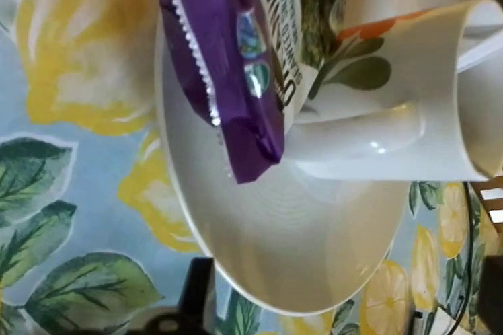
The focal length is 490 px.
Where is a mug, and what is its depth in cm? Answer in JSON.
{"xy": [405, 121], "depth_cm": 20.4}
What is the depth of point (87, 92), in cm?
19.2
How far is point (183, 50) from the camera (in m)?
0.175
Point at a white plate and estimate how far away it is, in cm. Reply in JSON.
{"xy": [294, 231], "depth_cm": 27.9}
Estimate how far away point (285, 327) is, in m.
0.290
